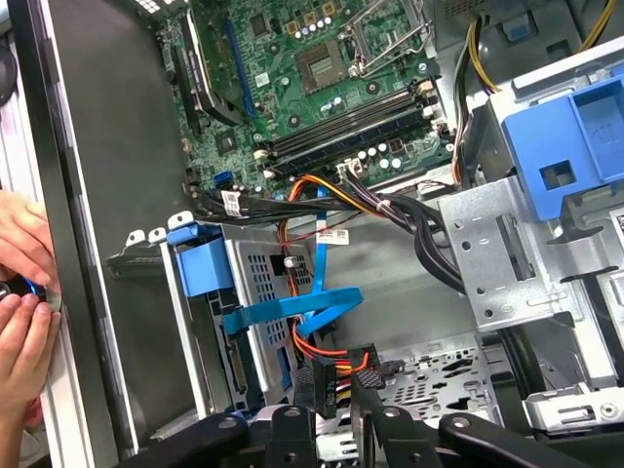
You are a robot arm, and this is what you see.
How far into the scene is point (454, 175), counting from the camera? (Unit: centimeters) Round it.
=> 29 cm.
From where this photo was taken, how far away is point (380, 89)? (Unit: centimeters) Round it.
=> 33 cm.
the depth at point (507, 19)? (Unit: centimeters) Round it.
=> 31 cm.
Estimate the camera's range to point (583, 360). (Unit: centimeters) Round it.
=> 15 cm.
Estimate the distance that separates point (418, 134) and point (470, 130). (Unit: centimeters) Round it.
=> 12 cm.
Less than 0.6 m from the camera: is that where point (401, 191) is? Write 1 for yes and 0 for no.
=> 1
